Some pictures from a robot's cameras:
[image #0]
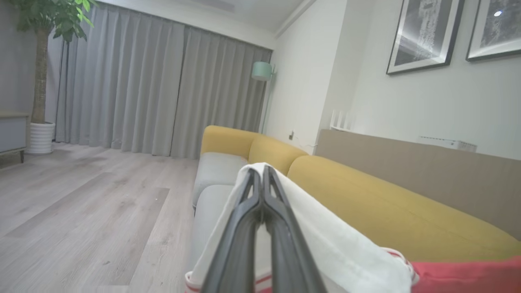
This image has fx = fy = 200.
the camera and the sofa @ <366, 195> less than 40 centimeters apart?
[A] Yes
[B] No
B
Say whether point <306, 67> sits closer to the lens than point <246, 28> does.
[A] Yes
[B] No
A
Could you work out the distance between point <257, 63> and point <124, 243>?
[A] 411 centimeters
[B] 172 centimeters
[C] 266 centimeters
C
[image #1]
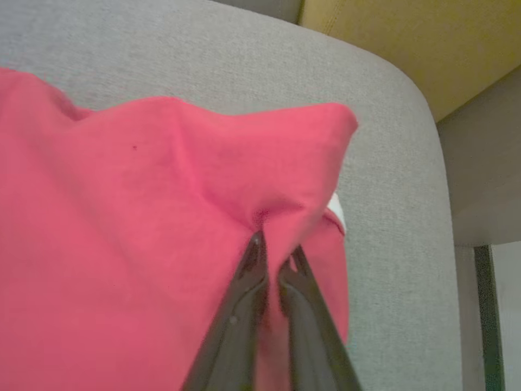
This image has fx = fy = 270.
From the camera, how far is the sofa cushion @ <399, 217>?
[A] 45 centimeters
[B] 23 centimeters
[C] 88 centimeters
B
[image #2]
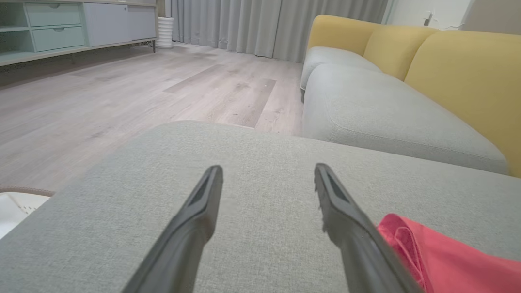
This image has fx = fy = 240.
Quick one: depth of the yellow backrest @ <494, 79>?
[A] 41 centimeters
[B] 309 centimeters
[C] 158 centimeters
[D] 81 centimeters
D
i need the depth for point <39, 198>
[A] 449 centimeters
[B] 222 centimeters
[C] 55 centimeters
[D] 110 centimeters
C
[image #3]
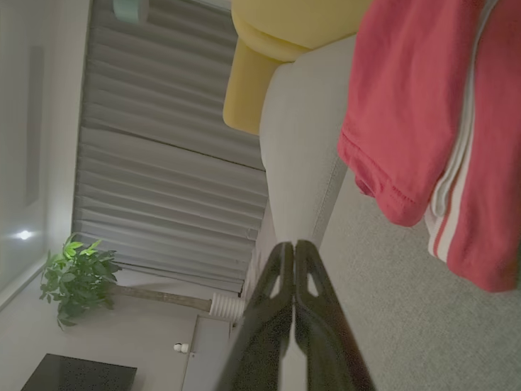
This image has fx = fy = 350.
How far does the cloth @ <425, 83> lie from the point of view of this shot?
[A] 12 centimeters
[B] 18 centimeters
B
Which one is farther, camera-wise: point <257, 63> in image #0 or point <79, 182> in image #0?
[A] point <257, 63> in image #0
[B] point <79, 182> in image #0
A
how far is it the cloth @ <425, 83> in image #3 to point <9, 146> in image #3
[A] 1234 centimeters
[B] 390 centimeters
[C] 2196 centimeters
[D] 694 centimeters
B
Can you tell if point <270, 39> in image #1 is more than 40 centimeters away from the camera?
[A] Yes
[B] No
B
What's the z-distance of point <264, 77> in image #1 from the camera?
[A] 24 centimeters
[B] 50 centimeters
A
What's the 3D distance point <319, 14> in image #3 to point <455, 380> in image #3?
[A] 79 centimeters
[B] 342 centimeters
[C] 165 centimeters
A
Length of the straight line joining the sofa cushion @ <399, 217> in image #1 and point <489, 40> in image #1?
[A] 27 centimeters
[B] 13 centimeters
A
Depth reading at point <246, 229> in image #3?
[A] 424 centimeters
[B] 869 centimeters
A
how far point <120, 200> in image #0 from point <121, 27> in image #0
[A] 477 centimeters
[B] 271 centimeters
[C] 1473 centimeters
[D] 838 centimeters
B
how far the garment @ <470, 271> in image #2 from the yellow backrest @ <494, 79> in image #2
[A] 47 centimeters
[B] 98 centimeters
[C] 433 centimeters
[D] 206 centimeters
B
